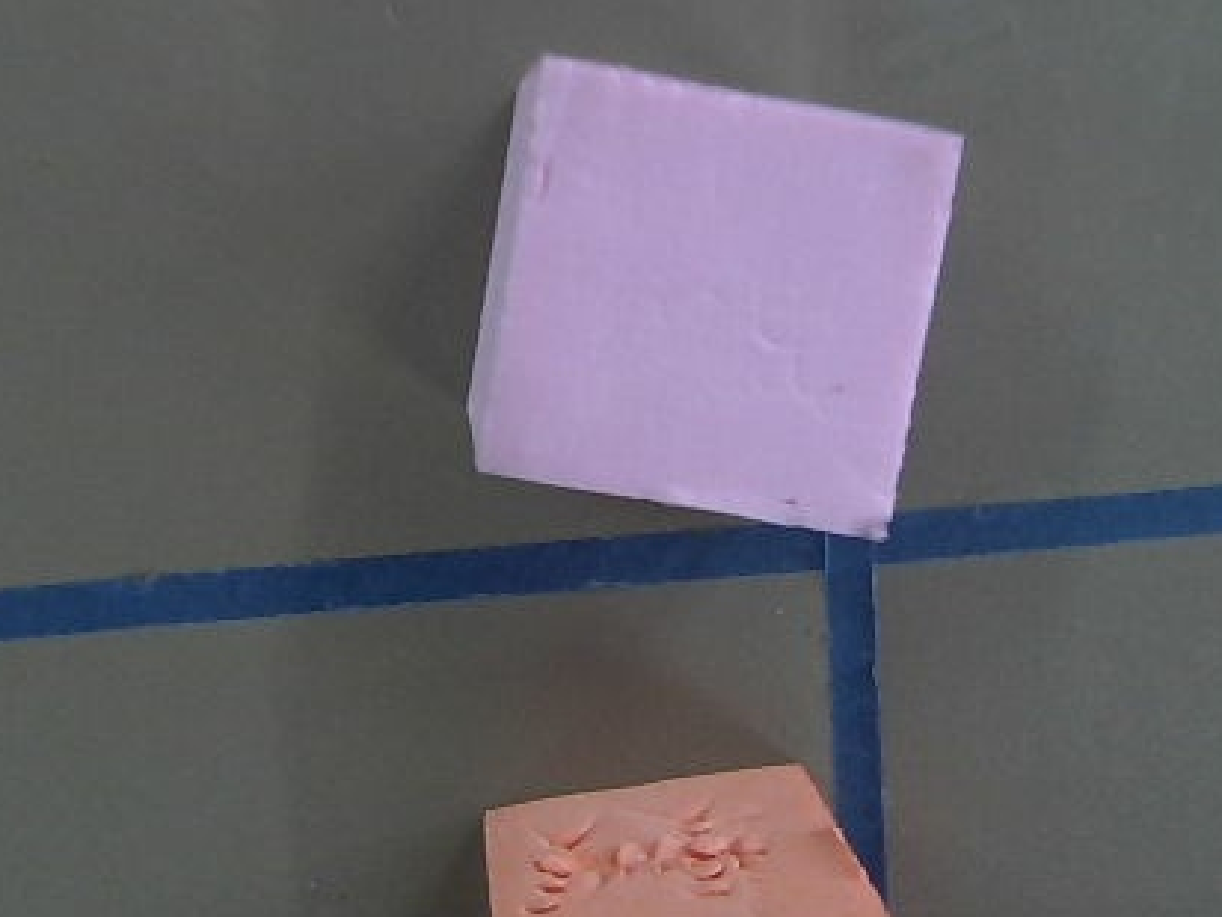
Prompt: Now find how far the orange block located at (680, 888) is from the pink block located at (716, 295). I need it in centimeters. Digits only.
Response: 9.7

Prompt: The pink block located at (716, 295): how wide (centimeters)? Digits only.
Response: 6.4

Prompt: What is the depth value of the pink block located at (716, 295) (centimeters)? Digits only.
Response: 19.6

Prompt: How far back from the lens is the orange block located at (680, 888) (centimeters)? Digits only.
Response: 21.9

